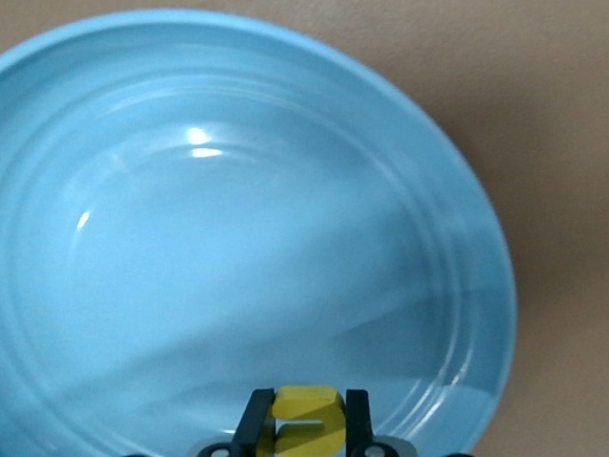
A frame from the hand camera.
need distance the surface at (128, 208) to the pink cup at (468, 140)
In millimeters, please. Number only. no pink cup in this image
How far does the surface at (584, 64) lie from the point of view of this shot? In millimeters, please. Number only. 140
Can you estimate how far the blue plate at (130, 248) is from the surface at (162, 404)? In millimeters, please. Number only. 64
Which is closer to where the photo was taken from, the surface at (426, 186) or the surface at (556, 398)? surface at (426, 186)
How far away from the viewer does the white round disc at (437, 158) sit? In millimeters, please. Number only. can't see any white round disc
